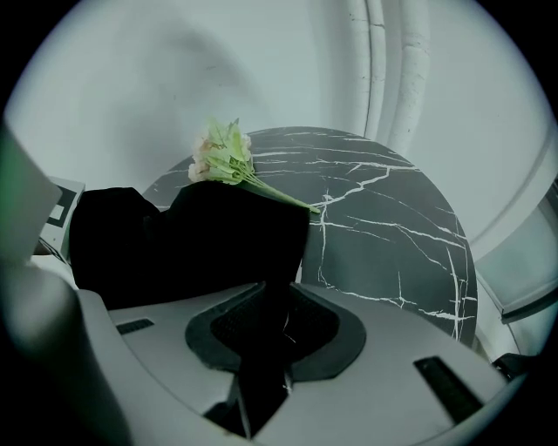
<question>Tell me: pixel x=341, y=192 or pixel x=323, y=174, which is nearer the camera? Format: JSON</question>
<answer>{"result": "pixel x=341, y=192"}</answer>
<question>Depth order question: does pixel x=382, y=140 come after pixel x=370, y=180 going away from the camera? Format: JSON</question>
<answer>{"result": true}</answer>
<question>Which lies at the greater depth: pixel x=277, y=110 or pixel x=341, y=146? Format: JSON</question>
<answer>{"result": "pixel x=277, y=110"}</answer>
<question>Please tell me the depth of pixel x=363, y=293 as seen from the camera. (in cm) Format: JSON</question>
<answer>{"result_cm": 9.3}</answer>
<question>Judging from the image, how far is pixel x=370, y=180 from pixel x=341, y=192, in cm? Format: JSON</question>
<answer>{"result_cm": 6.0}</answer>
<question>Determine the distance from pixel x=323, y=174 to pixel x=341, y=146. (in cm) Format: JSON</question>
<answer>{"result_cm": 13.1}</answer>
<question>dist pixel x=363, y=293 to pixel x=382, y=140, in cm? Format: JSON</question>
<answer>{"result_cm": 58.7}</answer>
